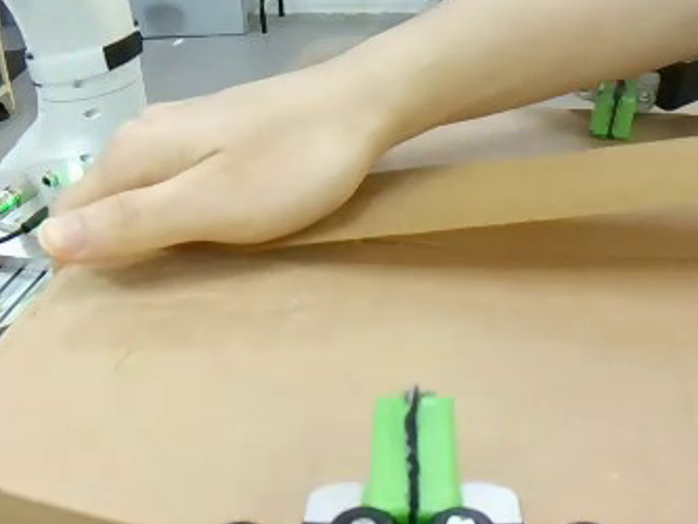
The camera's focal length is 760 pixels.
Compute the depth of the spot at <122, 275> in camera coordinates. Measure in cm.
23.9cm
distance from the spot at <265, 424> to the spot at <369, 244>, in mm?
87mm
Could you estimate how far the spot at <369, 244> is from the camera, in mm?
249mm
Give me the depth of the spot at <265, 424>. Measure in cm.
18.1cm
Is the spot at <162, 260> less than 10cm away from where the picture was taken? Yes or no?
no
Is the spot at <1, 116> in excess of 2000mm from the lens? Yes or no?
yes
